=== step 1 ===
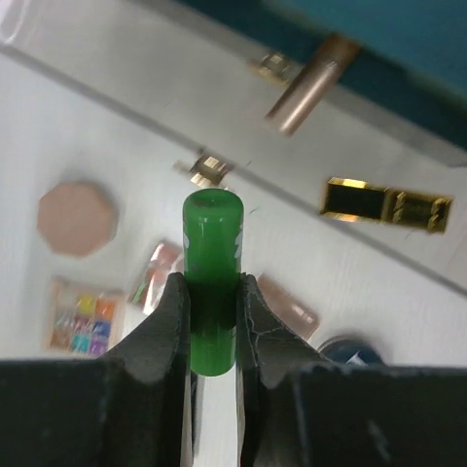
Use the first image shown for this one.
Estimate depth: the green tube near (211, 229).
11.5 cm
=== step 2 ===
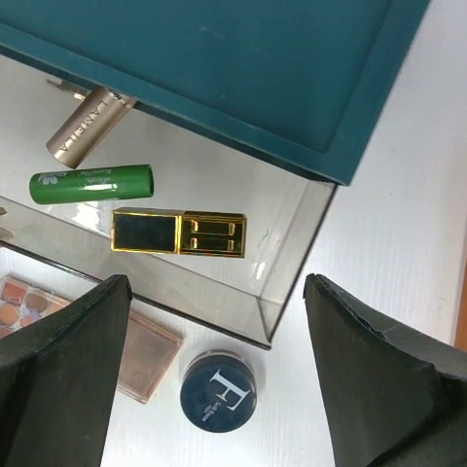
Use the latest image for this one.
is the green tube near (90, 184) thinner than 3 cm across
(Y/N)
Y
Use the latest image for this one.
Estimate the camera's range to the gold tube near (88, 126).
22.8 cm
